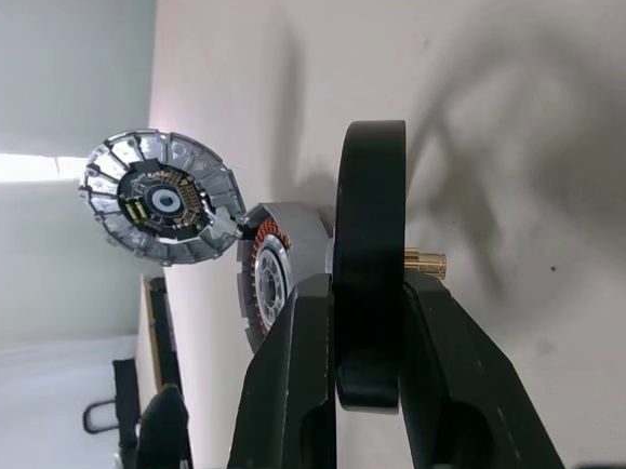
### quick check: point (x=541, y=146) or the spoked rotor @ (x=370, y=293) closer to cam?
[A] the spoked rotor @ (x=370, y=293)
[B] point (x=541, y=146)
A

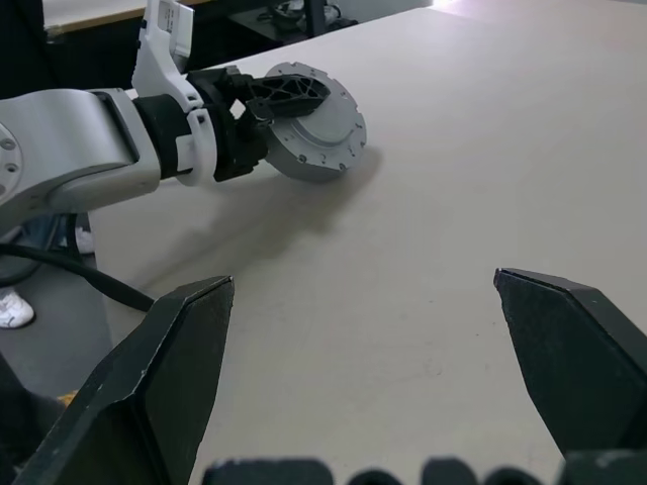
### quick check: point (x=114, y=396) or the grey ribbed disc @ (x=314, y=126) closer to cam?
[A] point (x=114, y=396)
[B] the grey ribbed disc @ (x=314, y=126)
A

